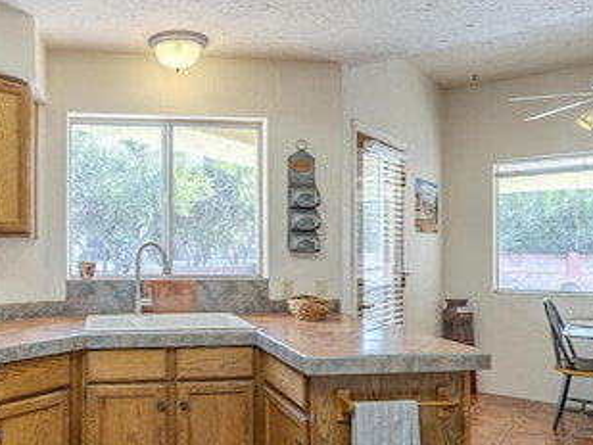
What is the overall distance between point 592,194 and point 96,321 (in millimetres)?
4163

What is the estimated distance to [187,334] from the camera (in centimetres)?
245

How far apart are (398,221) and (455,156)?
138 centimetres

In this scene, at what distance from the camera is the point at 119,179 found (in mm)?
3114

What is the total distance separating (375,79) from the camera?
422cm

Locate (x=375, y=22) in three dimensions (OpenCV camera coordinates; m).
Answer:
(0.36, -1.00, 3.01)

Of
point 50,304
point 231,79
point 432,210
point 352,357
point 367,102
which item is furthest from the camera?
point 432,210

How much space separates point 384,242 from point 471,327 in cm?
156

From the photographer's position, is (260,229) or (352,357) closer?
(352,357)

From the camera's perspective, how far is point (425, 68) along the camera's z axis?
4.99m

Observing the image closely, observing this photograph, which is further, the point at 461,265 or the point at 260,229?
the point at 461,265

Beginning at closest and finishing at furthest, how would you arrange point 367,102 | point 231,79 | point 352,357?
point 352,357, point 231,79, point 367,102

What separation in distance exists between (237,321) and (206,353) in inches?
16.6

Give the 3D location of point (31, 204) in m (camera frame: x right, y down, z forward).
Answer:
(-1.36, -0.10, 2.63)

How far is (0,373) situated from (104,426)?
595mm

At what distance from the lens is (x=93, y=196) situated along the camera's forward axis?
3.04m

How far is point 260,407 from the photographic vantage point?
2.57m

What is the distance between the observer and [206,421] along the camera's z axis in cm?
248

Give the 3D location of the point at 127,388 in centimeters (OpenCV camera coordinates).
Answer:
(-77, 76, 236)

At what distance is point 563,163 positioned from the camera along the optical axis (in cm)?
523

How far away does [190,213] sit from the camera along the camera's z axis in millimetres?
3247

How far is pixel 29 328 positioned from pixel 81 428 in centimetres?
53

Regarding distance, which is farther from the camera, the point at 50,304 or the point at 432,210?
the point at 432,210
